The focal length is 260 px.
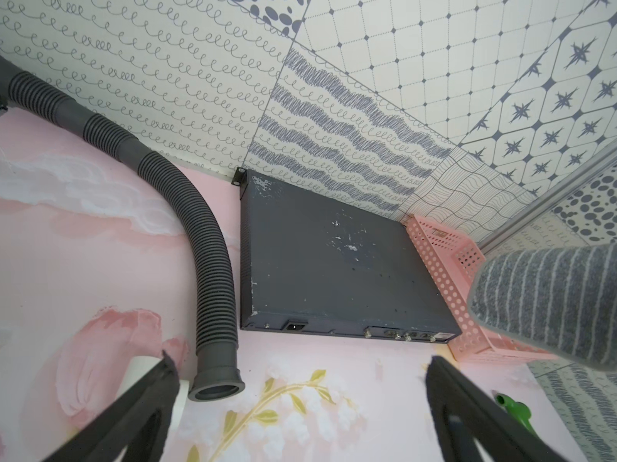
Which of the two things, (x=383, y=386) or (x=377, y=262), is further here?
(x=377, y=262)

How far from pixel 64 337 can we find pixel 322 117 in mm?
479

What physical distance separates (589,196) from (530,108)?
1.085 ft

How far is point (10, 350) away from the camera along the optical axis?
0.756 feet

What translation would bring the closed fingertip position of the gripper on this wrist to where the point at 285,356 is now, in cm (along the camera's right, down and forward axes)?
(-3.0, 11.2, 26.1)

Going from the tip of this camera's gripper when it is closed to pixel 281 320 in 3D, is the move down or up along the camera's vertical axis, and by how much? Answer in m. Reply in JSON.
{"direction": "down", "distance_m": 0.064}

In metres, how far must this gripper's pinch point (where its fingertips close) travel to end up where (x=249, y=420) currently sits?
0.251

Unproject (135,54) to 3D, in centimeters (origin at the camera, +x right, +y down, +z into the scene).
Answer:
(-27.4, -26.3, 39.9)

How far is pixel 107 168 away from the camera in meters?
0.404

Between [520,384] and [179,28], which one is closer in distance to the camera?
[179,28]

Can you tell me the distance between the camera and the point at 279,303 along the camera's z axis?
35.3 centimetres

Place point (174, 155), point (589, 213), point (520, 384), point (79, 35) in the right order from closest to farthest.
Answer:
point (79, 35)
point (174, 155)
point (520, 384)
point (589, 213)

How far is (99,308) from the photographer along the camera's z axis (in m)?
0.284

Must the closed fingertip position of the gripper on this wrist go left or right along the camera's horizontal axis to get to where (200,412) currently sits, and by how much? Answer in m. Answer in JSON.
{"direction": "left", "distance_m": 0.111}

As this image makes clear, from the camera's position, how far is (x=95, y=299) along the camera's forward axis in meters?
0.288

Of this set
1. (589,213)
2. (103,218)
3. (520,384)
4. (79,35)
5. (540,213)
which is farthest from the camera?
(540,213)

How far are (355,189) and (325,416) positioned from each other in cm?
44.3

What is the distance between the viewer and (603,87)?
0.541 meters

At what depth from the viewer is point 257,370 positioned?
32.7 centimetres

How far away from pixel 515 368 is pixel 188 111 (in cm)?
87.6

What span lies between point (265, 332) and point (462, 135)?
1.826 feet

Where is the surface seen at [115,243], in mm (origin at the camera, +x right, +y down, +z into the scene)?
(-255, 15, 338)

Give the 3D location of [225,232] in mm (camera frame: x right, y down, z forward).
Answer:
(-144, 2, 446)

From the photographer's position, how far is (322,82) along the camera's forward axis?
1.511ft

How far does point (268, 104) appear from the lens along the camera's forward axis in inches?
18.68

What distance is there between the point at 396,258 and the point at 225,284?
1.286 feet
